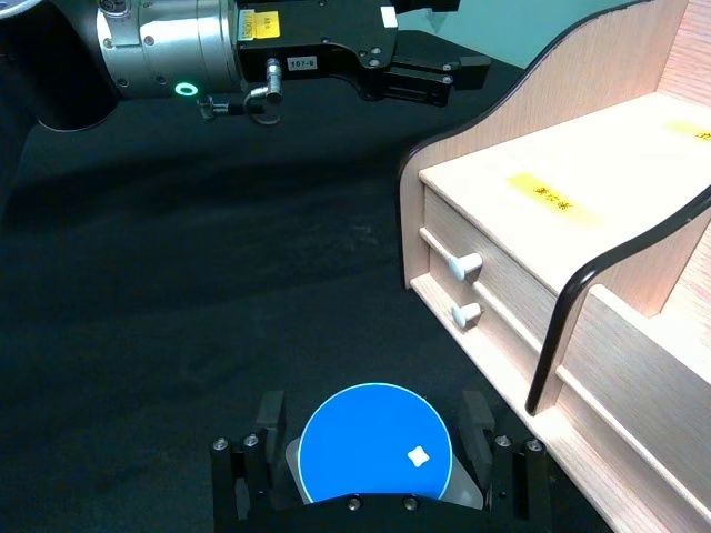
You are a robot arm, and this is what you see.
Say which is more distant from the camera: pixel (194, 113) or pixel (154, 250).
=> Pixel (194, 113).
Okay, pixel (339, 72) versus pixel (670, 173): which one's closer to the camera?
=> Pixel (670, 173).
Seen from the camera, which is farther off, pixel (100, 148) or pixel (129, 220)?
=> Pixel (100, 148).
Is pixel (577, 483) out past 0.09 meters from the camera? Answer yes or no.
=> Yes.
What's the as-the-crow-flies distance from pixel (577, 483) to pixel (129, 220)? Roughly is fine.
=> Approx. 0.38 meters.
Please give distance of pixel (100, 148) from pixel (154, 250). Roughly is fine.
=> Approx. 0.24 meters.
